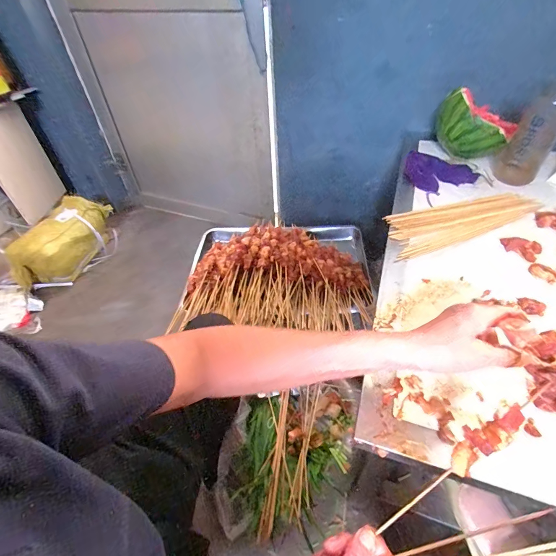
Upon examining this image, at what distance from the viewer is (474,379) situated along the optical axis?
0.39 m

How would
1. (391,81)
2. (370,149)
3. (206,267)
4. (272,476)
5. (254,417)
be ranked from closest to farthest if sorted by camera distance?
(272,476)
(254,417)
(206,267)
(391,81)
(370,149)

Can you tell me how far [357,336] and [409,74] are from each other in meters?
0.89

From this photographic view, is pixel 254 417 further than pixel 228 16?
No

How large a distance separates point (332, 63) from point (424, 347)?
37.14 inches

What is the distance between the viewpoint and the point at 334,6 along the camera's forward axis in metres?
0.83

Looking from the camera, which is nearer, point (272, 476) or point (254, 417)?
point (272, 476)

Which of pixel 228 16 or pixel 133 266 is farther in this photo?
pixel 133 266

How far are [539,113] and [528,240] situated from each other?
0.799 feet

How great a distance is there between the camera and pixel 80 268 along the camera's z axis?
1.20 m

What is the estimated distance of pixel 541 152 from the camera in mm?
636

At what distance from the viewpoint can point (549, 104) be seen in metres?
0.58

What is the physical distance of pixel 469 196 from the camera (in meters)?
0.67

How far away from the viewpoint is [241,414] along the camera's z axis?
0.61 metres

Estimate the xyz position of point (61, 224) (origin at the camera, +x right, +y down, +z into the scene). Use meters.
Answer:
(-0.799, -0.195, 1.168)

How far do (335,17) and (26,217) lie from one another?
1.25m

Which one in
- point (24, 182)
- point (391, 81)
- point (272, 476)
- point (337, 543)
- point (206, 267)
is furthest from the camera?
point (24, 182)

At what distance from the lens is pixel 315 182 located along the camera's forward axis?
47.36 inches

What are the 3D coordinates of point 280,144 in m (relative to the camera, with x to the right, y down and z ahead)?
(0.010, -0.501, 1.195)

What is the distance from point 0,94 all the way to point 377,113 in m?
1.21

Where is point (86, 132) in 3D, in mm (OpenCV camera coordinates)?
(-821, -625, 1361)

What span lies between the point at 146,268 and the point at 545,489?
1.31m

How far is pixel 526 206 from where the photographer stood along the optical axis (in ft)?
2.07
